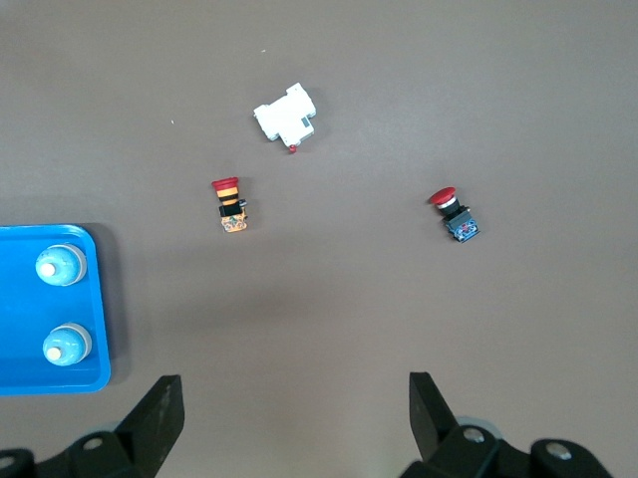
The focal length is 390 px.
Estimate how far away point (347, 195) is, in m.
0.577
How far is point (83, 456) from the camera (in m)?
0.098
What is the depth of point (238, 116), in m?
0.561
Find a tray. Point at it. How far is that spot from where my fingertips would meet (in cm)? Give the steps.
Where the fingertips would meet: at (295, 380), depth: about 16.4 cm
Tray: at (34, 306), depth: about 60.2 cm
Forward = object depth - fingertip depth = 60.2 - 16.4 = 43.8 cm
Right of the fingertips: about -44.2 cm
Down from the fingertips: about 4.4 cm
Total distance = sqrt(forward^2 + right^2 + down^2) = sqrt(43.8^2 + (-44.2)^2 + 4.4^2) = 62.4 cm
